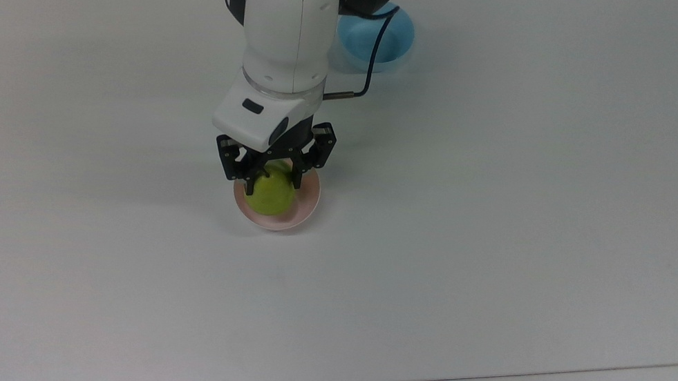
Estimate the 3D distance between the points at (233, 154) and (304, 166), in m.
0.10
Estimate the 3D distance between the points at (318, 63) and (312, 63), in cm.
1.0
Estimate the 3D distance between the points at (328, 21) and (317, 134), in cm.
21.0
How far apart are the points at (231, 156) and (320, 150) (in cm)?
10.9
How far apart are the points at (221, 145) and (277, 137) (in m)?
0.12
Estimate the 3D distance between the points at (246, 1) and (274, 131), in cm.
12.6
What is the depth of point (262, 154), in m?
0.71
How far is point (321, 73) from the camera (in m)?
0.60
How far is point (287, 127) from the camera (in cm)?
61.6
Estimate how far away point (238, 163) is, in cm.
74.9
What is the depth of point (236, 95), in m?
0.61
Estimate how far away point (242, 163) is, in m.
0.75
